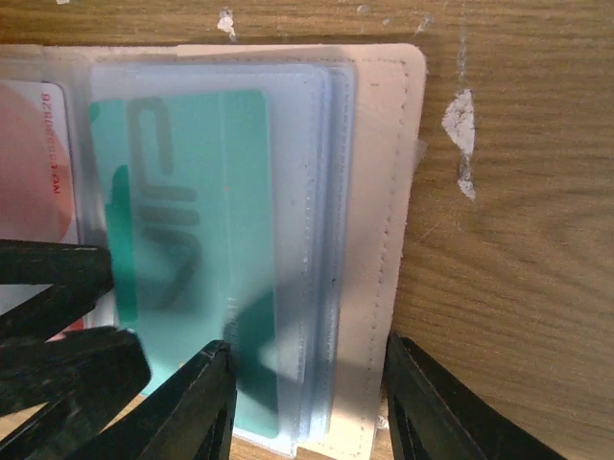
How far away from the viewer does the desk located at 518,241 sit? Use m.

Looks like 0.081 meters.

how far away is the open card holder located at 379,192 from the camera in this shot
Use m.

Somewhere near 0.082 meters.

How much distance separates the camera from pixel 110,97? Use m.

It's 0.091 meters away.

Find the distance between the open card holder located at 379,192 and the desk located at 518,241. Use m.

Close to 0.032 meters.

Can you tell how far pixel 44,244 is from the camera? Use m.

Its depth is about 0.100 meters.

Where along the depth axis is pixel 397,121, counting from the camera? Use m.

Close to 0.077 meters.

